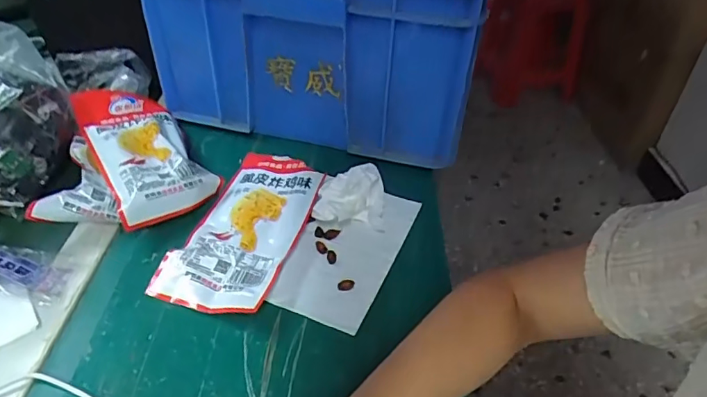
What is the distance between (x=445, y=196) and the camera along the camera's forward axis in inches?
62.40

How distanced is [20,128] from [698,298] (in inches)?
22.44

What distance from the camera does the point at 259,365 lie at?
1.211ft

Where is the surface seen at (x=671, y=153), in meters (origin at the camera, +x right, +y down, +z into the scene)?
(0.919, -0.130, 1.467)

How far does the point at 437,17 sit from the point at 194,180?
26.2 cm

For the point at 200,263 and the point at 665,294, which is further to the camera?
the point at 200,263

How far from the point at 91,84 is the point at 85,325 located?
0.346m

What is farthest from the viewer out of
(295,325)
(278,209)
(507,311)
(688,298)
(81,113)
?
(81,113)

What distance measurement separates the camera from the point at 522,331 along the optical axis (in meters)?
0.346

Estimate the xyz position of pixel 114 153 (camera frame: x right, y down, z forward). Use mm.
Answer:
(-230, -44, 490)

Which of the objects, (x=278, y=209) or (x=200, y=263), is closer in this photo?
(x=200, y=263)

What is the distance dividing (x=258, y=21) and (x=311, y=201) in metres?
0.183

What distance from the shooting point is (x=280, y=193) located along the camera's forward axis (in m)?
0.497

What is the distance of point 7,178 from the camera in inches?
19.14

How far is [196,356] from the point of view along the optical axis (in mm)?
371

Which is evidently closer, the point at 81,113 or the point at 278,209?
the point at 278,209

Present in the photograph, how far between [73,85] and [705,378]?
662mm

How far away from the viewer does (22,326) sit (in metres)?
0.383

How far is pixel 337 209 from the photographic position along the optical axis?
0.459m

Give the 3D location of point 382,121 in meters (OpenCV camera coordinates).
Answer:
(0.040, -0.108, 0.712)

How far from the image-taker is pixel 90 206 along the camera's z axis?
0.444 meters

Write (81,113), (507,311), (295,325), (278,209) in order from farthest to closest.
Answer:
(81,113), (278,209), (295,325), (507,311)

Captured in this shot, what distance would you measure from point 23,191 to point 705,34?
1.685 metres
